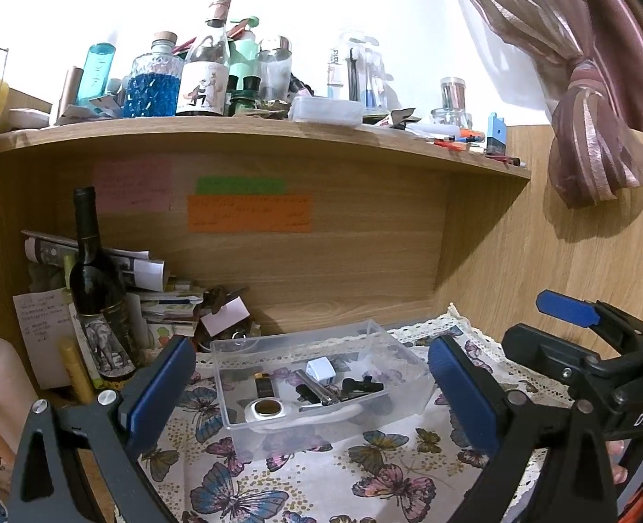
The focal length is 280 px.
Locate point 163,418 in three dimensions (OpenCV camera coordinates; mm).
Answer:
(-51, 52, 71)

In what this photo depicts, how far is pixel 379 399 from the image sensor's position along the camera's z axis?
0.285m

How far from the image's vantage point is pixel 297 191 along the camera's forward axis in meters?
0.461

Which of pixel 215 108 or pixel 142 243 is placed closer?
pixel 215 108

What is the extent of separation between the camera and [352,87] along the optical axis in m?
0.399

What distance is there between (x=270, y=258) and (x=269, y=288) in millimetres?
55

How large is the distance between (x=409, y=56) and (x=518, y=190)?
360 mm

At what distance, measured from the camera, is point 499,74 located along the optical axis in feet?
1.337

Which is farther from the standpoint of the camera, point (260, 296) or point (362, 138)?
point (260, 296)

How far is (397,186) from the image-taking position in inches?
20.52

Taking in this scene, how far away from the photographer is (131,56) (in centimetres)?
30.1

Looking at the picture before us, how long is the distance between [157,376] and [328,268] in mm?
451

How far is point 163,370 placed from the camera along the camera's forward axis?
7.8cm

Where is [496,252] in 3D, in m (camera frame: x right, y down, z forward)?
(0.323, -0.015, 0.448)

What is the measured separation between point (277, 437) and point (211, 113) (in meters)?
0.326

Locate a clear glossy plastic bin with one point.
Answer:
(322,390)

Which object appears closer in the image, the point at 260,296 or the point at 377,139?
the point at 377,139

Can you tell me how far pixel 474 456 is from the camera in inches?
9.68
